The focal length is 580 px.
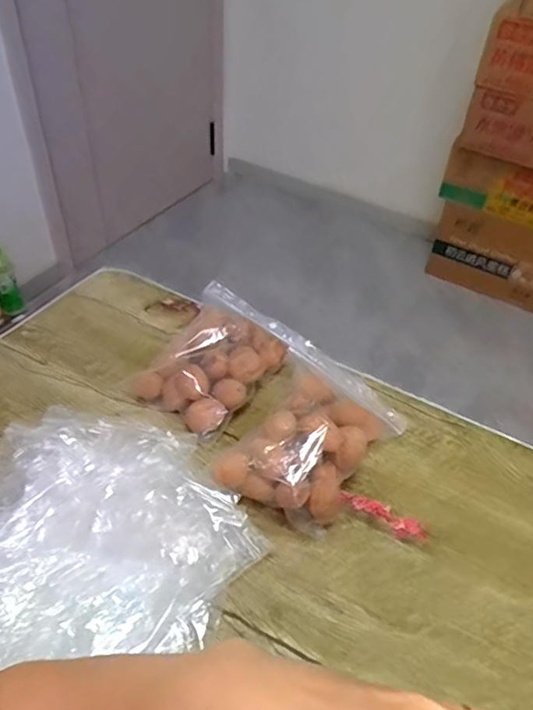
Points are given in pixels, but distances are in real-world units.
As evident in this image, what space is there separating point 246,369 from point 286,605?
24.1 centimetres

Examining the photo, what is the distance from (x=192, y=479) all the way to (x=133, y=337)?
0.244m

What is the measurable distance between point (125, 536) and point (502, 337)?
1.450 m

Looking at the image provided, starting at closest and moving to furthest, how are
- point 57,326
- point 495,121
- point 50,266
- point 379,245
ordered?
1. point 57,326
2. point 495,121
3. point 50,266
4. point 379,245

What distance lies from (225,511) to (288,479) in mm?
61

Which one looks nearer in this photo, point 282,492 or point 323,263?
point 282,492

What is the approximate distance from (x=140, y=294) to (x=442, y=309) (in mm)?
1233

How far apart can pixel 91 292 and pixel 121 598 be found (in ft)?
1.350

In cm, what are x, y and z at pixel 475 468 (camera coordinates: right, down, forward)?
(21.2, 11.6, 57.8)

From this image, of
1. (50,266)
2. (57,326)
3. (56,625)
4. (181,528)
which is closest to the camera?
(56,625)

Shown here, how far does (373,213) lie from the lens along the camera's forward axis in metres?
2.018

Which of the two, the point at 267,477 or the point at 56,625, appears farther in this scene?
the point at 267,477

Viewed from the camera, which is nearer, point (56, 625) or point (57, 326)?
point (56, 625)

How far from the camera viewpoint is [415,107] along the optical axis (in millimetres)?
1806

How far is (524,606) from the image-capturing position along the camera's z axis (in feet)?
1.543

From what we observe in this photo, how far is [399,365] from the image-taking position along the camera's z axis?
1650 millimetres

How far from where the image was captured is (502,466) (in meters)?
0.579

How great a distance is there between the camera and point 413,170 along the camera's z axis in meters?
1.880

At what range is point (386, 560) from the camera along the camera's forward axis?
49.3cm

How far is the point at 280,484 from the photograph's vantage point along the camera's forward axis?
0.496 metres

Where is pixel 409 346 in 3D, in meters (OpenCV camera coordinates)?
(0.417, -0.022, 1.690)

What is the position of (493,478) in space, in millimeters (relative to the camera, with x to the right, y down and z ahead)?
(227, 123, 568)

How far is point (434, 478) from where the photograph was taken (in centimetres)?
56.8
